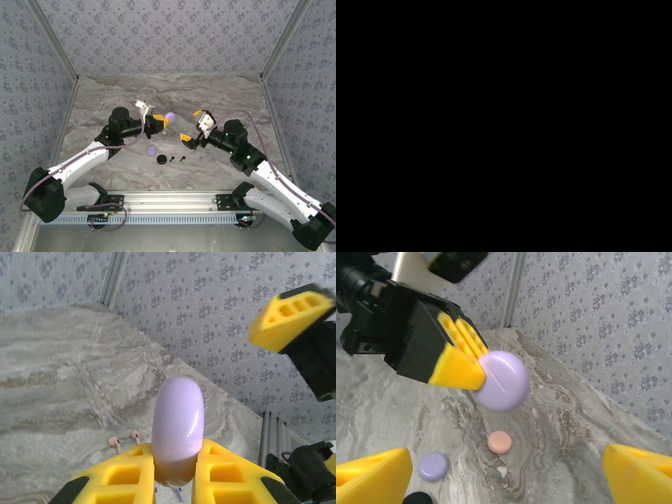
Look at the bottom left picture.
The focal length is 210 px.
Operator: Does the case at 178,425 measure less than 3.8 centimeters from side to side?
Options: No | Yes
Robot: Yes
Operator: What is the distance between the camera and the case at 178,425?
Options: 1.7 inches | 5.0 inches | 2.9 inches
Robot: 2.9 inches
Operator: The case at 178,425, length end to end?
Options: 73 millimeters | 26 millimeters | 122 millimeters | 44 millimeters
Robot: 44 millimeters
